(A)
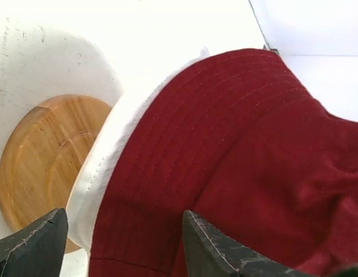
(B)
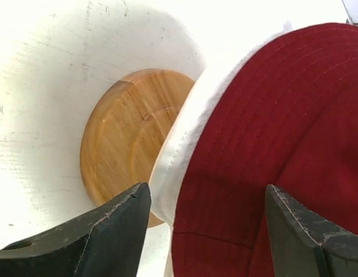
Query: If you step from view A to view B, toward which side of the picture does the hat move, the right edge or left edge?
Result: Right edge
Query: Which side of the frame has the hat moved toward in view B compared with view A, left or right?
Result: Right
